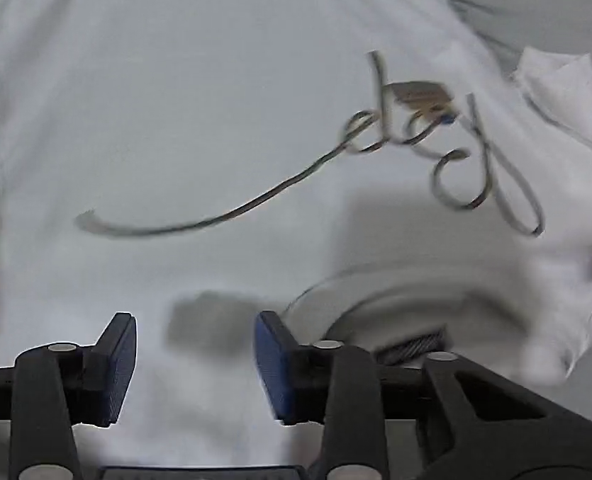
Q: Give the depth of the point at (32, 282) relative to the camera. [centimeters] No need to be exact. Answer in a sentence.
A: Along the camera's viewing axis, the point at (32, 282) is 24cm out.
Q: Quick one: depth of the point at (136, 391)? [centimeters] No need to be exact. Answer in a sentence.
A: The point at (136, 391) appears at a camera distance of 22cm.
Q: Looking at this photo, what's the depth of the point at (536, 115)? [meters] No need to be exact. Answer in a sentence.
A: The point at (536, 115) is at a depth of 0.38m.
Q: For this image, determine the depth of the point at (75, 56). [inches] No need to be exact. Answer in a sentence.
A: The point at (75, 56) appears at a camera distance of 14in.
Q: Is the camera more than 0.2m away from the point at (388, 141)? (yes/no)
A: Yes.
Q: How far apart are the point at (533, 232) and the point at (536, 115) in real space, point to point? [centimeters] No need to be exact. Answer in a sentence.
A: The Euclidean distance from the point at (533, 232) to the point at (536, 115) measures 13cm.
